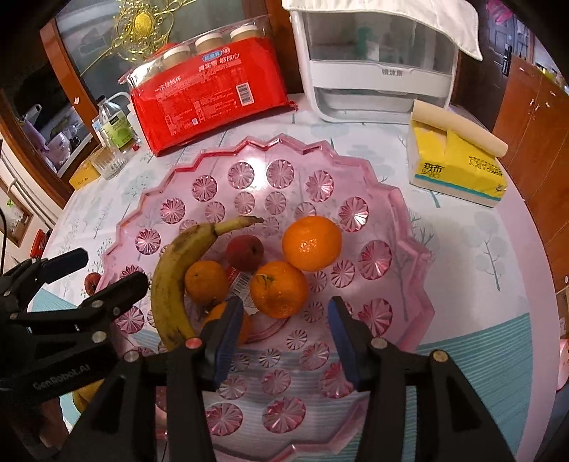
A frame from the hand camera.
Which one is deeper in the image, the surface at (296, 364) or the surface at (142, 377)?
the surface at (296, 364)

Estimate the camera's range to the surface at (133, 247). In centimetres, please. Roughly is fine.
19 cm

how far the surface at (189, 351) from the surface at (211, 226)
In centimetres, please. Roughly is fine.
15 cm

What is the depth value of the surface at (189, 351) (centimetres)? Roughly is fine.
7 cm

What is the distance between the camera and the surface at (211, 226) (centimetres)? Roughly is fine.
20 cm

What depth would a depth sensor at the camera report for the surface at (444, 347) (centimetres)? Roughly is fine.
14 cm

